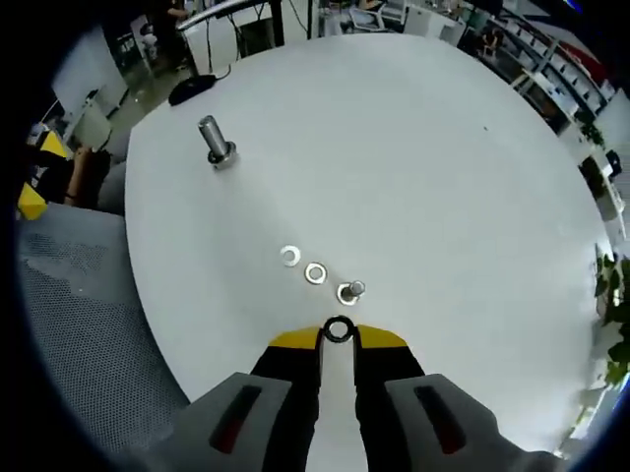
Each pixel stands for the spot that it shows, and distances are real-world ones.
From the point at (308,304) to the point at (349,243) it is 67 mm.
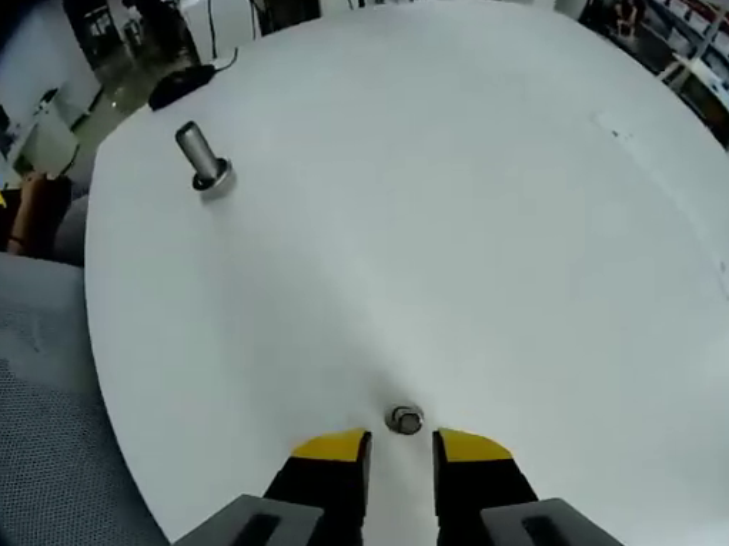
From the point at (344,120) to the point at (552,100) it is 249 mm.
